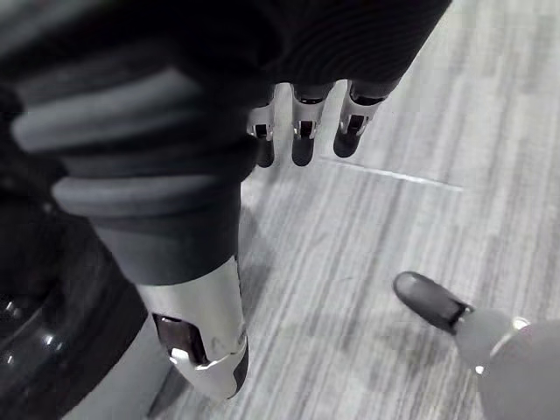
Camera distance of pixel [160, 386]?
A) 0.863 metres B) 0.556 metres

B)

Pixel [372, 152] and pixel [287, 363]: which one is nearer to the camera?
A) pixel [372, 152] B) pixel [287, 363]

B)

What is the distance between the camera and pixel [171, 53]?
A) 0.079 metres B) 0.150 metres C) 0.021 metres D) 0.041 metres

D)

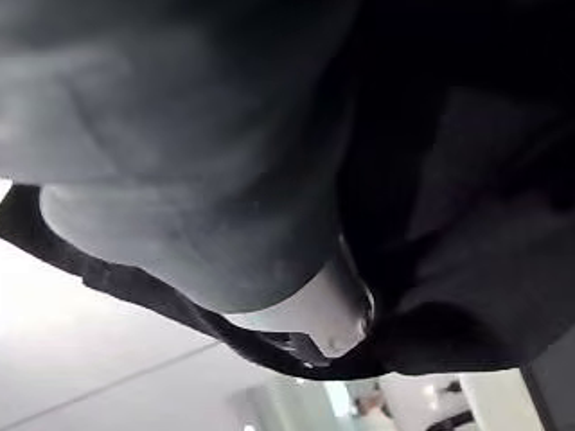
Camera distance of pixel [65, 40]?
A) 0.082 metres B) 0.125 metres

A)

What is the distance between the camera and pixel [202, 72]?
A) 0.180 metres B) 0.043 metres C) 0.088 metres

C)

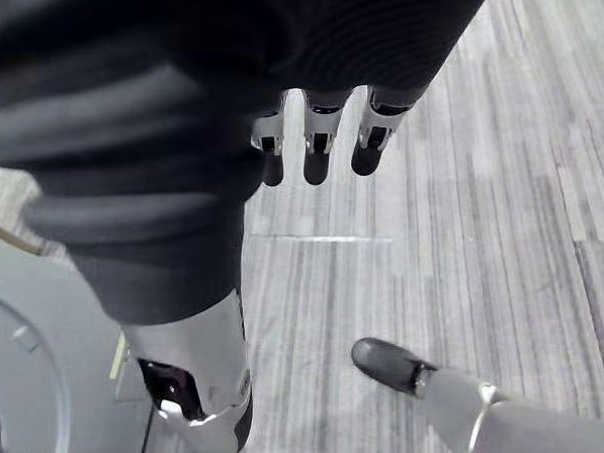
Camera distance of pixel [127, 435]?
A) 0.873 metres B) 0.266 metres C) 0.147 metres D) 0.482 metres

D)

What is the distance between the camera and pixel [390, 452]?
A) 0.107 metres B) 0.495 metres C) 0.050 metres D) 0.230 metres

B)

